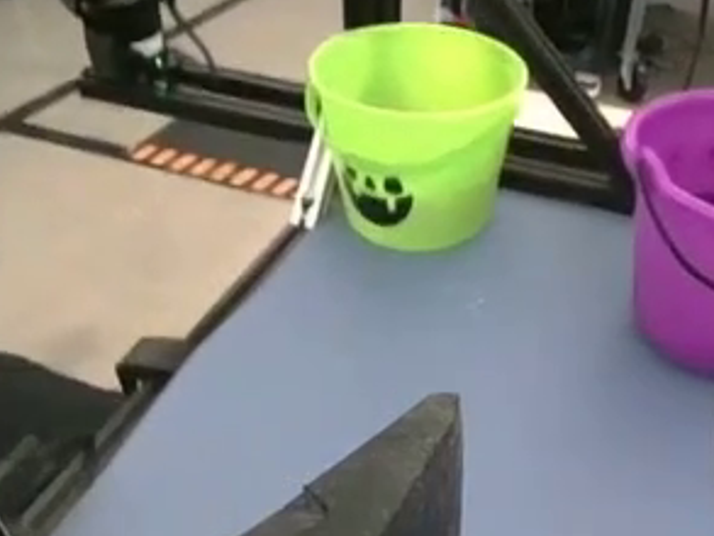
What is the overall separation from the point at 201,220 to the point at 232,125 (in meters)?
1.43

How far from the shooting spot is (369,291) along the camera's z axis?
1.751ft

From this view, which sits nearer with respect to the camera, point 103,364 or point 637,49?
point 103,364

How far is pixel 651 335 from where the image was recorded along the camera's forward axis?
0.47m

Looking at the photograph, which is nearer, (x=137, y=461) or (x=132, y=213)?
(x=137, y=461)

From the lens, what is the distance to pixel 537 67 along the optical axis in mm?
564

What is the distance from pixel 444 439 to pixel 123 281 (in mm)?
1907

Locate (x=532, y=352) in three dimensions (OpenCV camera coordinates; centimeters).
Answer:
(10.9, 5.2, 47.9)

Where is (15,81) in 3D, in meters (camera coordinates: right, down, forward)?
(-1.060, -0.592, 2.790)

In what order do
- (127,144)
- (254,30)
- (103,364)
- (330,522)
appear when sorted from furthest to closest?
(254,30) > (127,144) > (103,364) > (330,522)

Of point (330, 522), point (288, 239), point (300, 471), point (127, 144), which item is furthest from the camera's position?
point (127, 144)

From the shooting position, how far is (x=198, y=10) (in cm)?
324.5

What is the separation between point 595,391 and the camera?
449mm

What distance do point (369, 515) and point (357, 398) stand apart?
39.1 cm

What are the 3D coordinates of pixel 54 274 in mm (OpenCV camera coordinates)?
(-668, 16, 1959)

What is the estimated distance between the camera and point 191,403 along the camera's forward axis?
0.46 metres

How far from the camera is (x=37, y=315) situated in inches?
72.49

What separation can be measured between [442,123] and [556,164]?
0.18m

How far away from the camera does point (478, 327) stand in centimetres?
50.0

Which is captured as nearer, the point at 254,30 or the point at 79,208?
the point at 79,208

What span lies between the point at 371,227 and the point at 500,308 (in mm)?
112

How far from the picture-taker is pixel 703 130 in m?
0.47
